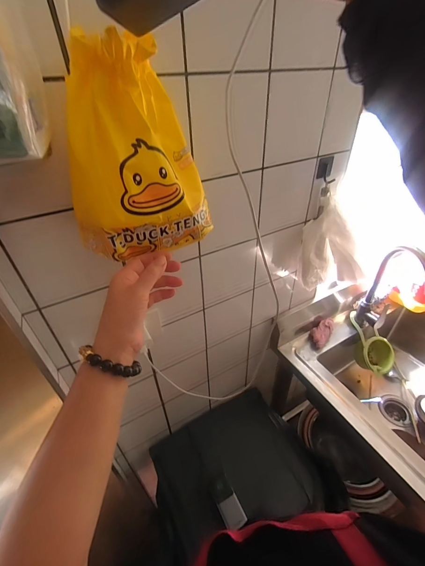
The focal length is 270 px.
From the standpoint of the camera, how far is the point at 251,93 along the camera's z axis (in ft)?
1.462

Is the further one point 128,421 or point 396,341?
point 396,341

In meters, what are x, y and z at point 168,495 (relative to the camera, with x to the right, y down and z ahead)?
(-0.118, 0.568, 0.718)

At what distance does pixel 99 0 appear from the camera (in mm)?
196

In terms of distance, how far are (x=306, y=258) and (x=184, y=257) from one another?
307 millimetres

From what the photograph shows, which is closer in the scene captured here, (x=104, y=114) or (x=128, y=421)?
(x=104, y=114)

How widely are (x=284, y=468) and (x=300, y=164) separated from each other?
0.775m

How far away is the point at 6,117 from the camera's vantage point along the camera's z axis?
18.6cm

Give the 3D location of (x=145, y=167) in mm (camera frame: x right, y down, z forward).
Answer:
(-70, -122, 284)

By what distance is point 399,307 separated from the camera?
984mm

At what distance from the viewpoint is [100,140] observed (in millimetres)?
268

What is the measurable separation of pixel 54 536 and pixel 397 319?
1.154 meters

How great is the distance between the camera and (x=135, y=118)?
27.4 centimetres

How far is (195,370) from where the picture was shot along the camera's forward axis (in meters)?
0.765

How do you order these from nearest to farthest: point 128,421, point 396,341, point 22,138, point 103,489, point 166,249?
point 22,138 → point 103,489 → point 166,249 → point 128,421 → point 396,341

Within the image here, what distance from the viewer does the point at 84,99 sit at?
0.262 meters

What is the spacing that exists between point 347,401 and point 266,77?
73.4 centimetres

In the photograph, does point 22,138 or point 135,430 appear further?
point 135,430

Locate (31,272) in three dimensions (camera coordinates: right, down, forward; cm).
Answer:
(-28.3, -1.7, 42.0)

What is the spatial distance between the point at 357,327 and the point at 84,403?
0.869 meters

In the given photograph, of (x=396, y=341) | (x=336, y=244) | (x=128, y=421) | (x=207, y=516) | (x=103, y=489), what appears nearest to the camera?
(x=103, y=489)

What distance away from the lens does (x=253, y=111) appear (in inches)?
18.17

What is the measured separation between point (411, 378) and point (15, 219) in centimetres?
119.3
